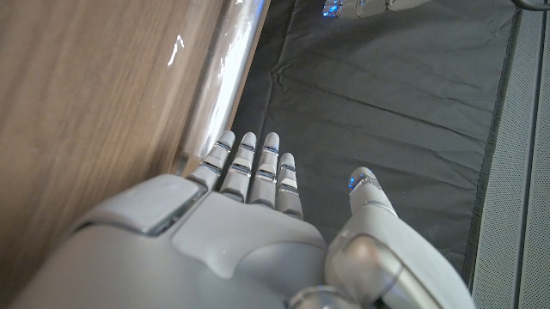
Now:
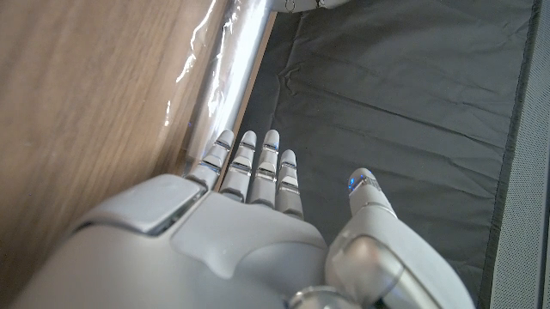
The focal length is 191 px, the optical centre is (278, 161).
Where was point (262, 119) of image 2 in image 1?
[255, 116]
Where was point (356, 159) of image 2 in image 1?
[348, 154]
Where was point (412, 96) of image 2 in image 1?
[401, 92]
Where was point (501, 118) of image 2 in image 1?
[484, 113]
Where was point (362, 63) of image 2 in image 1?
[352, 60]
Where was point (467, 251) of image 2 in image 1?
[450, 240]
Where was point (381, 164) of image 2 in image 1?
[372, 158]
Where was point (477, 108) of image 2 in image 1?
[461, 103]
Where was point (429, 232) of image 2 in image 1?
[416, 222]
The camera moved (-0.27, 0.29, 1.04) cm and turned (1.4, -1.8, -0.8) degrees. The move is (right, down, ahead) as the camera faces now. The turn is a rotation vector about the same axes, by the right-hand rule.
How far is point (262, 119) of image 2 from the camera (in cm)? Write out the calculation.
In image 1: (255, 116)
Lens distortion: small
With the camera's turn undone = (255, 116) rotated by (-1.4, 1.8, 0.8) degrees = (262, 121)
Parallax in y = 121 - 119 = 2 px, too small to triangulate
Depth ≈ 57.0 cm
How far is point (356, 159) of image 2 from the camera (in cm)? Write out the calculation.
In image 1: (348, 154)
Lens distortion: small
With the camera's turn undone = (348, 154) rotated by (-1.4, 1.8, 0.8) degrees = (355, 160)
Parallax in x = 355 - 356 = -1 px, too small to triangulate
Depth ≈ 57.3 cm
